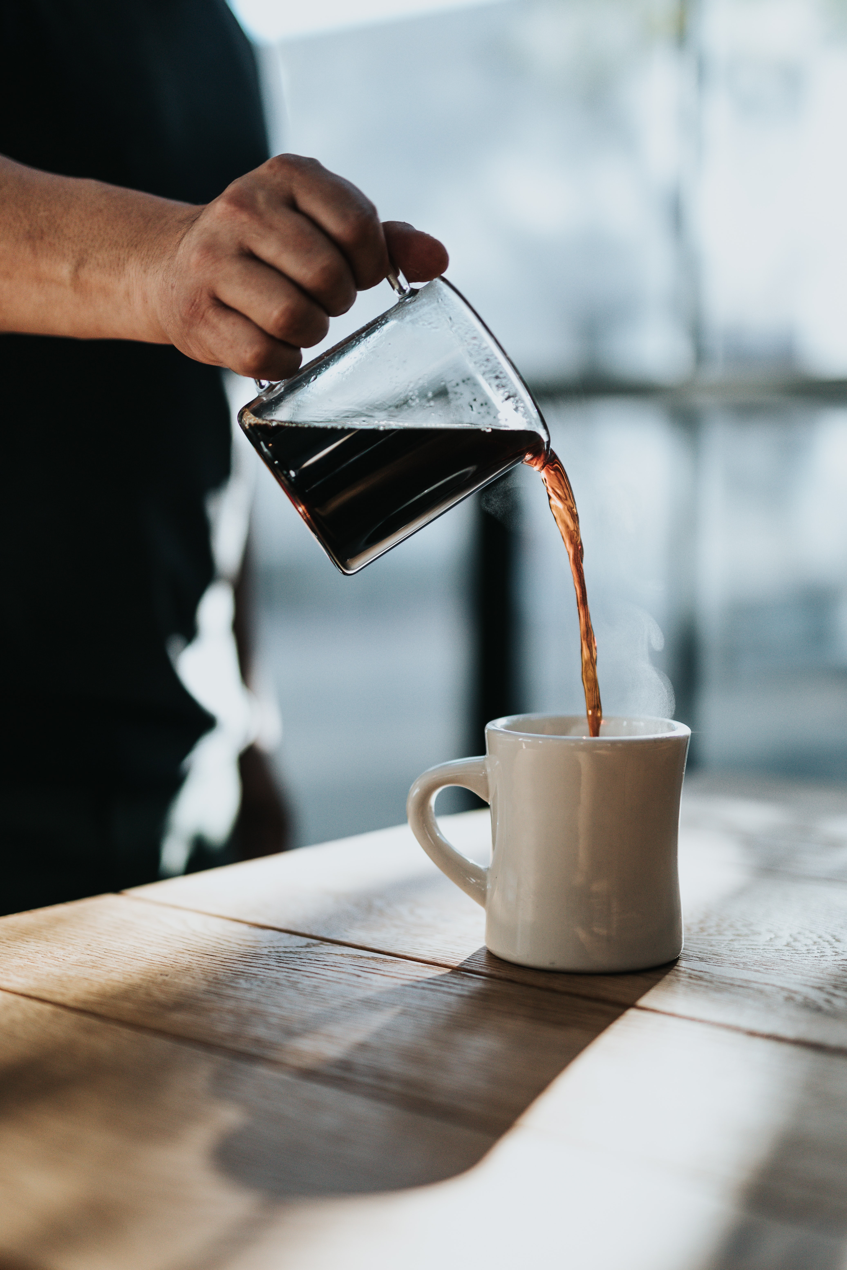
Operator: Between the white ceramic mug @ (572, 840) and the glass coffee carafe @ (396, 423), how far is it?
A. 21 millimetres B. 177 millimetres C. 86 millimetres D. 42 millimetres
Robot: B
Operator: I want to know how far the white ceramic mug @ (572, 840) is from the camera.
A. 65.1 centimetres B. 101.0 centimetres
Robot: A
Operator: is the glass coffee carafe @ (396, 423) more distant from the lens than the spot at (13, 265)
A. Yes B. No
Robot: B
